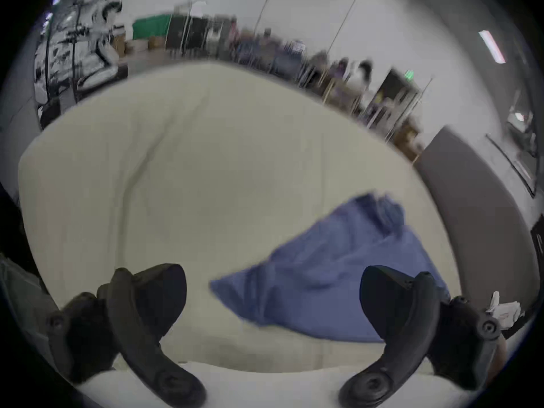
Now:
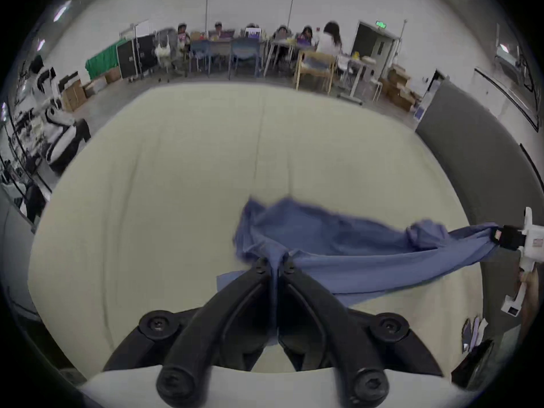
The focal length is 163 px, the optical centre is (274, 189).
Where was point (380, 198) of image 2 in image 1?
[374, 178]
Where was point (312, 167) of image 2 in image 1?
[333, 145]
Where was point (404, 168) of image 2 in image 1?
[395, 176]
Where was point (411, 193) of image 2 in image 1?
[397, 189]
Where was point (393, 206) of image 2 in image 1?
[383, 187]
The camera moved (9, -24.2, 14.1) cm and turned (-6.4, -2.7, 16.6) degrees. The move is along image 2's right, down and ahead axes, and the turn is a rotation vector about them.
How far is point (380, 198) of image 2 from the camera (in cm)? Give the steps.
Match in image 1: (374, 178)
Lens distortion: too large to triangulate
Depth ≈ 39.7 cm
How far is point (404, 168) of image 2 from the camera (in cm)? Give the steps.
Match in image 1: (395, 176)
Lens distortion: too large to triangulate
Depth ≈ 50.7 cm
